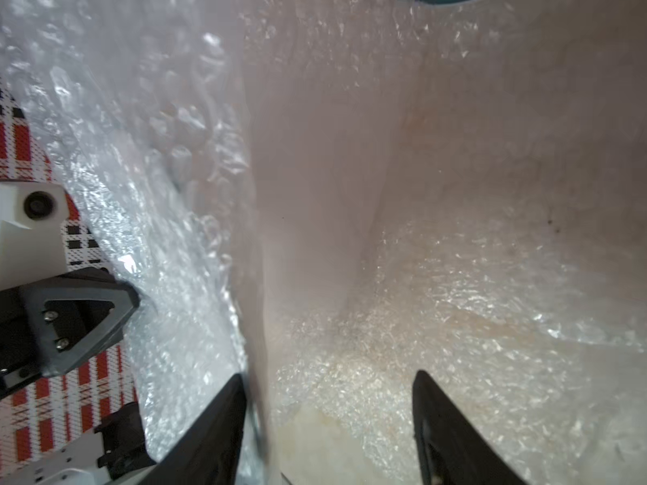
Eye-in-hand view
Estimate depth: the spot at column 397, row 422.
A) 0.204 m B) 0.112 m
A
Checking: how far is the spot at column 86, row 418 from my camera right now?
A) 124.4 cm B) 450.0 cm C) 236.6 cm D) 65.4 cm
D
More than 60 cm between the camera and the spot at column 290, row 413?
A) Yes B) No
B
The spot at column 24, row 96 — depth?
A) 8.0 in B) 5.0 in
B
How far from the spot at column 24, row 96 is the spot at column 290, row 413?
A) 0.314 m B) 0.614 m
A
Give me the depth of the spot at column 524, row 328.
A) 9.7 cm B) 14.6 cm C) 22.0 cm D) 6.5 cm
B
